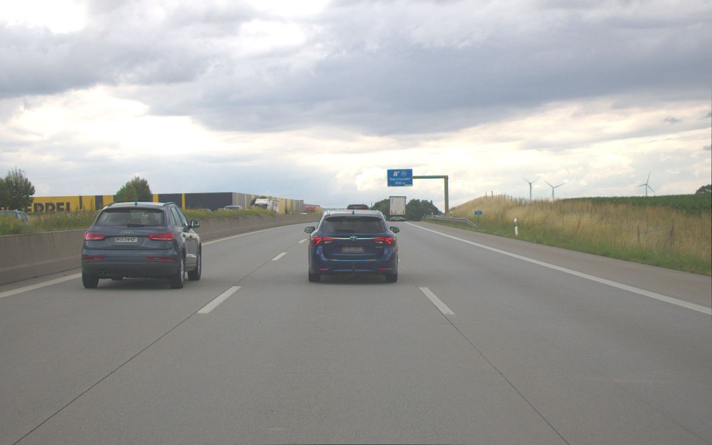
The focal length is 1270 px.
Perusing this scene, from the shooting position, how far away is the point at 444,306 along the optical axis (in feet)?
63.1

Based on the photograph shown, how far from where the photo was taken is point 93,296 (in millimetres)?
20577

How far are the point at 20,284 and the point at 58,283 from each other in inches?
27.8

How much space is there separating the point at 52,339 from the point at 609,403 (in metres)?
6.91

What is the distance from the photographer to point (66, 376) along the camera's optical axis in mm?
11123

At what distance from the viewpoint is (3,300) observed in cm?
1968

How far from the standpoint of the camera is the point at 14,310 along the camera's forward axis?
18083 mm

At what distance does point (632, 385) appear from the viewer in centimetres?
1084

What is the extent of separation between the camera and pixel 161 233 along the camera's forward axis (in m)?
20.4

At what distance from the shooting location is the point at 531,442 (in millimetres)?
8254

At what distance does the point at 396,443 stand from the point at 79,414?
2.47 m

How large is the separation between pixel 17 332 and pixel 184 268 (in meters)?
7.14

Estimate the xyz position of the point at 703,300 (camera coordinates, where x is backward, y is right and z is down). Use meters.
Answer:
(-20.56, 5.67, 1.32)

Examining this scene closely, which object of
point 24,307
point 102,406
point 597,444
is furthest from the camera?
point 24,307

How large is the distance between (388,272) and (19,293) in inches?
252

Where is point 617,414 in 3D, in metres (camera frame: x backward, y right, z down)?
(-9.39, 1.95, 1.44)

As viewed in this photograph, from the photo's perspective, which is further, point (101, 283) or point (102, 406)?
point (101, 283)

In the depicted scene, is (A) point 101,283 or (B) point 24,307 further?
(A) point 101,283

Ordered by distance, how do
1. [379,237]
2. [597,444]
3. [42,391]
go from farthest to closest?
[379,237]
[42,391]
[597,444]

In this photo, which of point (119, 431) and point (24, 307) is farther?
point (24, 307)

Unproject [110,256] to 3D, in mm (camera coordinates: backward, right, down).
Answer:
(-20223, -3864, 605)

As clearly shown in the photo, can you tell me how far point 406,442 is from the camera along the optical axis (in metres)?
8.19

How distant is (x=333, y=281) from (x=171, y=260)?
543 centimetres
